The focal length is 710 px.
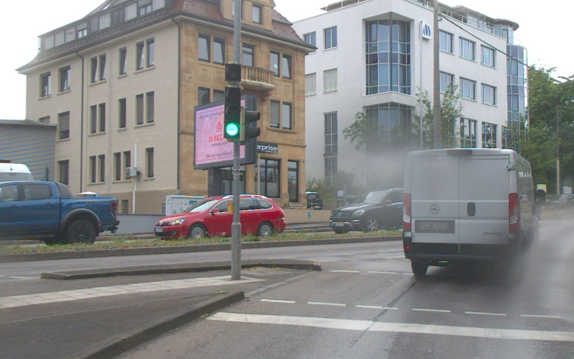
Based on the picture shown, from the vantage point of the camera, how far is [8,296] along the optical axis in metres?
9.69

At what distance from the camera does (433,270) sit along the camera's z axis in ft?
38.3

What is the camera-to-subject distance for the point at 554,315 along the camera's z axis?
8.54 metres

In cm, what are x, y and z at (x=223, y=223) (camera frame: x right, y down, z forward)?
(-199, 134, 2278)

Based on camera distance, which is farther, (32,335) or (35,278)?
(35,278)

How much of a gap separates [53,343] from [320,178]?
52.9 metres

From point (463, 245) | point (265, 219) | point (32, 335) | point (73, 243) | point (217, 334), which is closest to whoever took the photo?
point (32, 335)

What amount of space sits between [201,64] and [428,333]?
3680 centimetres

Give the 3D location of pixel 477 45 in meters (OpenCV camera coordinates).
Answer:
(17.29, -11.56, 63.24)

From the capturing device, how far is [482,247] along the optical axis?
1136 centimetres

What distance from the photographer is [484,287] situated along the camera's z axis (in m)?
11.2

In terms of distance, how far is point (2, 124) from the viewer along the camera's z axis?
2007 inches

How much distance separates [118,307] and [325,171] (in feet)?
168

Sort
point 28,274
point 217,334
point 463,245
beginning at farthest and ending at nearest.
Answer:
point 28,274 > point 463,245 > point 217,334

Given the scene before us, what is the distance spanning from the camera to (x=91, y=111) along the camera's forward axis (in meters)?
49.4

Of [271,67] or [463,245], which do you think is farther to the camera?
[271,67]

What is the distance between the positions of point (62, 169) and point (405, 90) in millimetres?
26884

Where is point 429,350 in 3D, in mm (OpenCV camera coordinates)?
(1351, 1547, 6650)

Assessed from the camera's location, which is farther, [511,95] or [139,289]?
[511,95]

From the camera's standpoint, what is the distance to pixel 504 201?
1127 cm

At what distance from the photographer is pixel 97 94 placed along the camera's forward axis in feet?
160

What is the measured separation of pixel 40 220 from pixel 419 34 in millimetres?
43001

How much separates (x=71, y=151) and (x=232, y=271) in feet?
135
